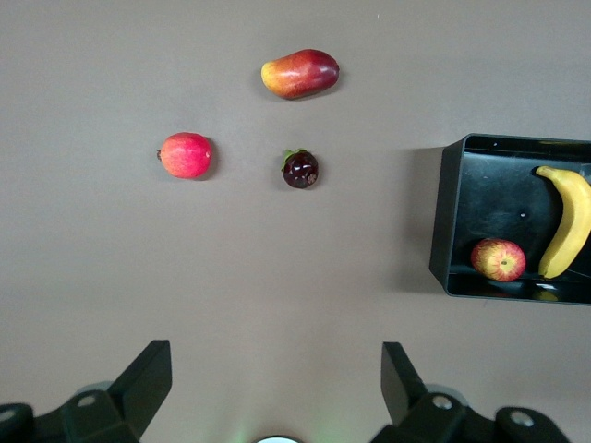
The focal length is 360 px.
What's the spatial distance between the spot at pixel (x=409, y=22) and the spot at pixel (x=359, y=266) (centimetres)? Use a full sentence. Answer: The spot at pixel (x=409, y=22) and the spot at pixel (x=359, y=266) sit about 41.5 centimetres from each other.
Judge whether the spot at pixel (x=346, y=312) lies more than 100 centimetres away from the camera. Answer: no
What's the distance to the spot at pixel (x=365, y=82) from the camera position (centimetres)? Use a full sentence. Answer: Relative to the camera, the spot at pixel (x=365, y=82) sits at a depth of 59.5 centimetres.
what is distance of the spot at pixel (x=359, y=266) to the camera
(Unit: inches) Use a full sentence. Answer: The camera sees the spot at pixel (x=359, y=266) at a depth of 25.2 inches.
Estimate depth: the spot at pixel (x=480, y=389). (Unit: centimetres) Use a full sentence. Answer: The camera sees the spot at pixel (x=480, y=389) at a depth of 66.7 centimetres.
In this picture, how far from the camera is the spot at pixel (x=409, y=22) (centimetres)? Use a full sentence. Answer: Looking through the camera, the spot at pixel (x=409, y=22) is about 58.0 centimetres away.
